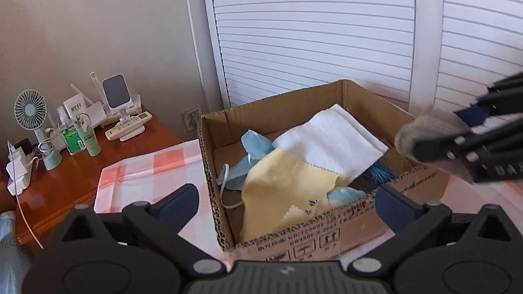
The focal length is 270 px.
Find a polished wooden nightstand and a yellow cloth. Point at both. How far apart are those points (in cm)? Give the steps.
Polished wooden nightstand: at (82, 169), depth ≈ 50.3 cm
Yellow cloth: at (281, 182), depth ≈ 29.2 cm
Gap across the image ≈ 48.0 cm
Depth gap = 50.3 - 29.2 = 21.1 cm
Distance = √(gap across the image² + depth gap²) = √(48.0² + 21.1²) = 52.4 cm
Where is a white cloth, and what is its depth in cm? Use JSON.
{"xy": [333, 142], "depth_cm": 32.8}
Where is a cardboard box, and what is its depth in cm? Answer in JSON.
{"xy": [339, 230], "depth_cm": 22.4}
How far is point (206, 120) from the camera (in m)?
0.396
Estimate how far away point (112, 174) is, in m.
0.395
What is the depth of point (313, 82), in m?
0.713
